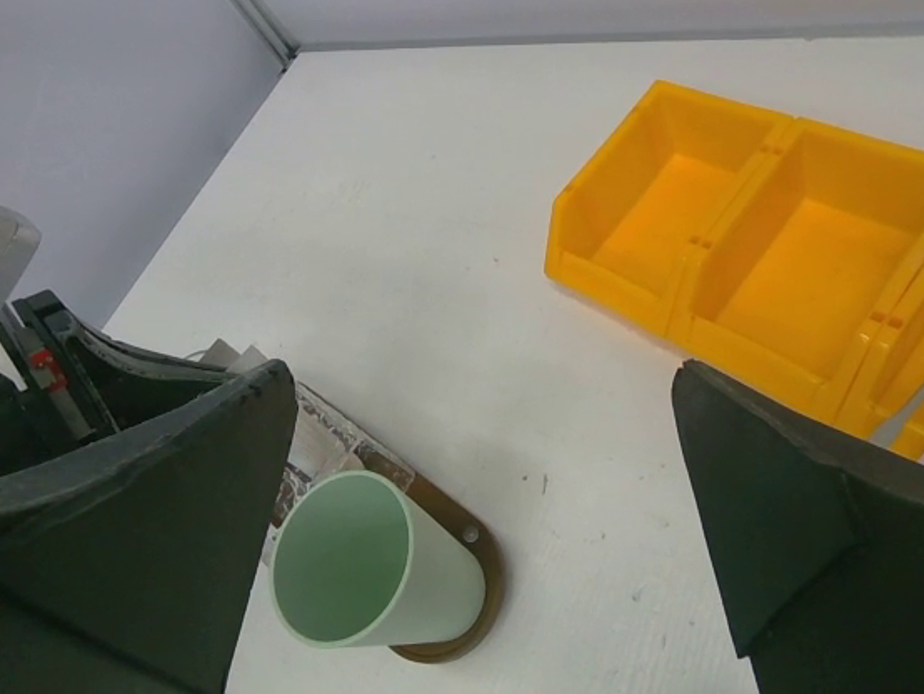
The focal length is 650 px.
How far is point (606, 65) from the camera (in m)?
0.685
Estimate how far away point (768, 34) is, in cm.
63.0
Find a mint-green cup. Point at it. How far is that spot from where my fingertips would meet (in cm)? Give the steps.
Where the fingertips would meet: pixel (484, 375), depth ~ 14.9 cm
Mint-green cup: pixel (367, 573), depth ~ 40.6 cm
Forward = object depth - fingertip depth = 40.6 - 14.9 = 25.7 cm
Right of the fingertips ~ -7.6 cm
Down from the fingertips ~ 15.5 cm
Total distance = sqrt(forward**2 + right**2 + down**2) = sqrt(25.7**2 + (-7.6)**2 + 15.5**2) = 31.0 cm
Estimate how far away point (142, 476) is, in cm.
8.4
